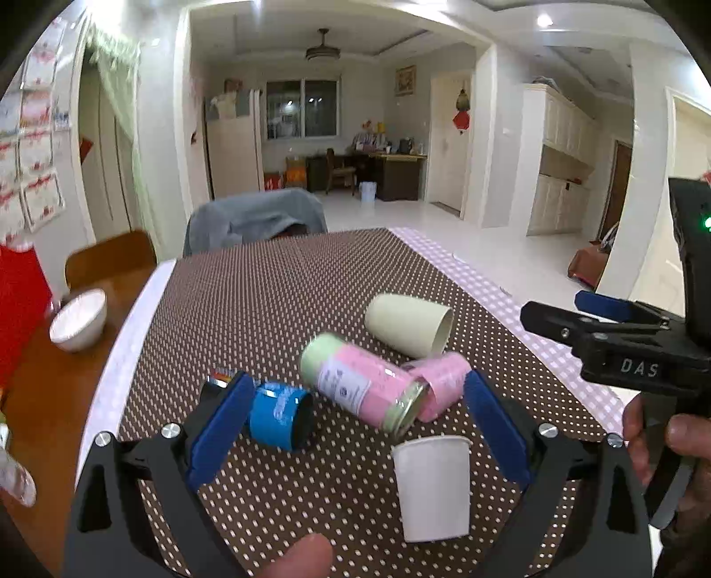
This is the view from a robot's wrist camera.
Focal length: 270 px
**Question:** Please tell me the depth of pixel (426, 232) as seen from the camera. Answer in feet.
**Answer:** The photo places pixel (426, 232) at a depth of 9.3 feet.

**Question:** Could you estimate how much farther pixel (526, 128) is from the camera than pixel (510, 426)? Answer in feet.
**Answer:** The distance from the camera to pixel (526, 128) exceeds that to pixel (510, 426) by 7.6 feet.

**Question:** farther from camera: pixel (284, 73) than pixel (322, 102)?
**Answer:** No.

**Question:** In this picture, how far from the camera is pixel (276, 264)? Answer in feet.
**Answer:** The photo places pixel (276, 264) at a depth of 1.9 feet.

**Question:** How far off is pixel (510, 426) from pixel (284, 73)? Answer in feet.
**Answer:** A straight line from pixel (284, 73) to pixel (510, 426) would be 17.2 feet long.

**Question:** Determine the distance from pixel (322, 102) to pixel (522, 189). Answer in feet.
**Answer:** The estimated distance from pixel (522, 189) to pixel (322, 102) is 11.8 feet.

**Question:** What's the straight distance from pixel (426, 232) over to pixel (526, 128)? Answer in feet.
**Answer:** The segment joining pixel (426, 232) and pixel (526, 128) has a length of 6.4 feet.

